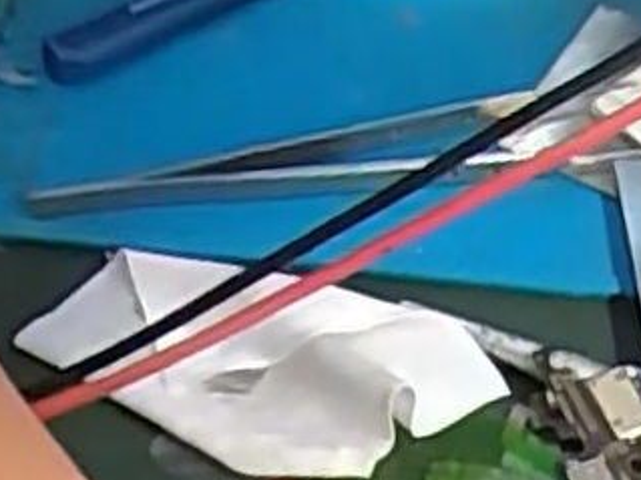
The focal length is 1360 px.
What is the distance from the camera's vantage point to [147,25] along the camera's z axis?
1.166 feet

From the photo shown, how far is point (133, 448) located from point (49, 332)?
0.036 metres

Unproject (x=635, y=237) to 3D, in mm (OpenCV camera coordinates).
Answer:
(76, -1, 326)

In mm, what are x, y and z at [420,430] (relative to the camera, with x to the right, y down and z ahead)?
(21, 39, 283)

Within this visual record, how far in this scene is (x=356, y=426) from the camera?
0.902 feet

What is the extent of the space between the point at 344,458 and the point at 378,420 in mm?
11

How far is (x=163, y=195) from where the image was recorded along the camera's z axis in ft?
1.049

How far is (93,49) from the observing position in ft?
1.145

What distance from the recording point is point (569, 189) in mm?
336

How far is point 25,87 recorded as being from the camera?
349 millimetres

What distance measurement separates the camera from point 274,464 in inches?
11.01

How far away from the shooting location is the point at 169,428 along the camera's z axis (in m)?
0.288

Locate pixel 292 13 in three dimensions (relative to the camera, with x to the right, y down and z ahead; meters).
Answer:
(-0.008, -0.063, 0.372)

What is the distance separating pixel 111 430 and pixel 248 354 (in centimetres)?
3.3

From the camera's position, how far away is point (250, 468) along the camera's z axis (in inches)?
11.05
